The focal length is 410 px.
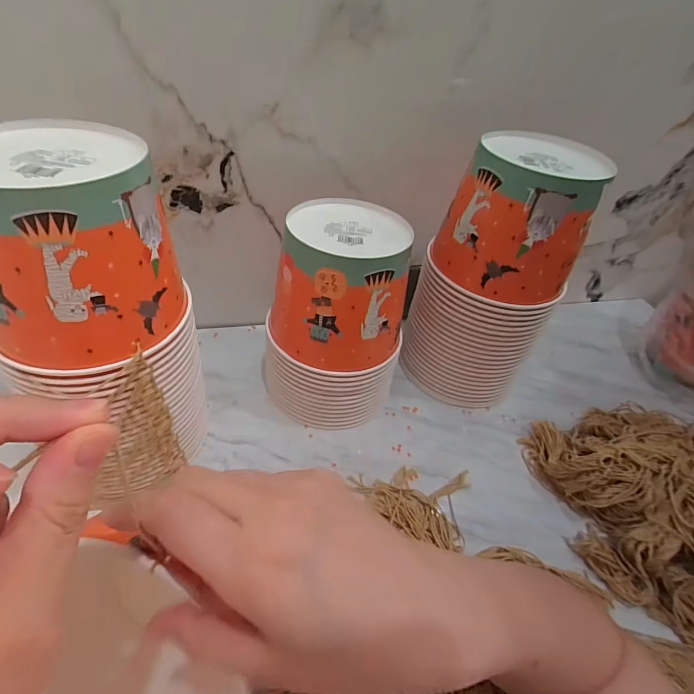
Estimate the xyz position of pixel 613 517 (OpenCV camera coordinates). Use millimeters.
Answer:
(274, 176, 459)

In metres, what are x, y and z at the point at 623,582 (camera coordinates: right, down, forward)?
(0.256, 0.219, 0.416)

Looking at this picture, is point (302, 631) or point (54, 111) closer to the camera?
point (302, 631)

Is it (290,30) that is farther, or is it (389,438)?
(389,438)

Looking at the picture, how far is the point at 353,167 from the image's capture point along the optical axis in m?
0.517

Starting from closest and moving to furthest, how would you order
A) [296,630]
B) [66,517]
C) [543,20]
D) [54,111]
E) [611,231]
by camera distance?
[66,517]
[296,630]
[54,111]
[543,20]
[611,231]

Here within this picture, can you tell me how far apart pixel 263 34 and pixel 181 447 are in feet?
1.386

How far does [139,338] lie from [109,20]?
30.5cm

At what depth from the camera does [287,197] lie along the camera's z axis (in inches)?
20.16

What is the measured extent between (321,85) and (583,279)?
22.60 inches

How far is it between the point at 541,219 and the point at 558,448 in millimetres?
268

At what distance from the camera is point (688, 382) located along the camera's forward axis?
24.31 inches

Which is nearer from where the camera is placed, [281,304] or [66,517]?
[66,517]

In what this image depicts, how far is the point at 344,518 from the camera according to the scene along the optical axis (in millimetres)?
185

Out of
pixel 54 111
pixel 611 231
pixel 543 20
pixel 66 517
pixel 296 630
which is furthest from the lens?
pixel 611 231

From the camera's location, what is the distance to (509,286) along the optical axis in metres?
0.445

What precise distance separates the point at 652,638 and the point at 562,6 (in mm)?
623

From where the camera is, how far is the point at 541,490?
0.491 metres

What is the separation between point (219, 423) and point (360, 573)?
1.174 ft

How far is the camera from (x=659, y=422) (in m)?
0.511

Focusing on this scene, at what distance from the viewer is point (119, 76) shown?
385mm

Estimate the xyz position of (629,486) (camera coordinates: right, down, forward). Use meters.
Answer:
(0.284, 0.140, 0.449)

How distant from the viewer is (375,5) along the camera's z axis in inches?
16.03
